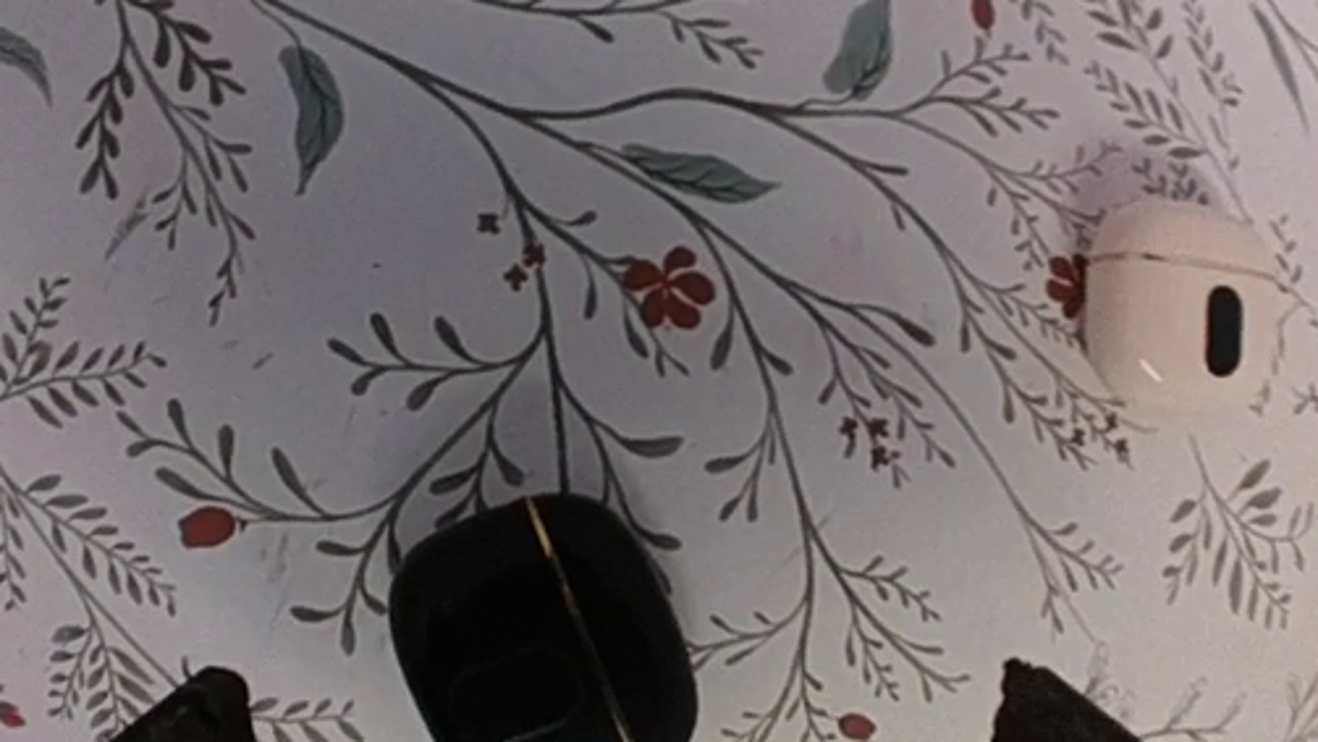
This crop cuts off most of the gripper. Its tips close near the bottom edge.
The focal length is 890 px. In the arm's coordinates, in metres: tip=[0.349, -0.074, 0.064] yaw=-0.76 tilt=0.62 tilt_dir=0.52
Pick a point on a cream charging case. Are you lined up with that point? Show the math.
Cream charging case: pixel (1185, 300)
Going straight down, the gripper lands at: (577, 650)
Offset right in the image: about 0.122 m
Offset up in the image: about 0.056 m
Image right, in the arm's axes = (cos(yaw), sin(yaw)) = (cos(-0.76), sin(-0.76)) = (0.725, -0.689)
Image up, in the arm's axes = (-sin(yaw), cos(yaw)) = (0.689, 0.725)
Move = offset right * image right + offset up * image up = 0.122 * (0.725, -0.689) + 0.056 * (0.689, 0.725) = (0.127, -0.043) m
New position = tip + move = (0.349, -0.074) + (0.127, -0.043) = (0.476, -0.117) m
Distance to move = sqrt(0.127^2 + (-0.043)^2) = 0.134 m
Lined up (within 0.02 m)? 0.134 >= 0.02, so no
